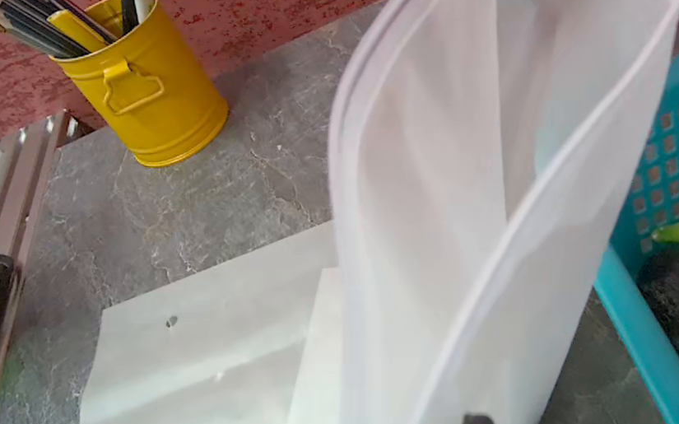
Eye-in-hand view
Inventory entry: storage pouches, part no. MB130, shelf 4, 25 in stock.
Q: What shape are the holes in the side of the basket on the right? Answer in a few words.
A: Roughly square
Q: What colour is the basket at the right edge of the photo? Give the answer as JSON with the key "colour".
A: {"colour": "turquoise"}
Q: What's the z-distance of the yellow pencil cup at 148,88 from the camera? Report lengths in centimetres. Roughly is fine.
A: 49
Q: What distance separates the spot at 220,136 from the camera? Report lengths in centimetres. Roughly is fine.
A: 55
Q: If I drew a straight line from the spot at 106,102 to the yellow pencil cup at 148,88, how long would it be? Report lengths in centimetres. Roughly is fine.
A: 3
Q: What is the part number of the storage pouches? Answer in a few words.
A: MB130
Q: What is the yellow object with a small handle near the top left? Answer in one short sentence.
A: It is a small bucket-style holder with pens or pencils in it.
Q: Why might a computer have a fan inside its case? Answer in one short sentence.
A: A fan moves air through the case to keep the parts from overheating.
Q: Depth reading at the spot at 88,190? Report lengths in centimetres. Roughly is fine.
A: 57
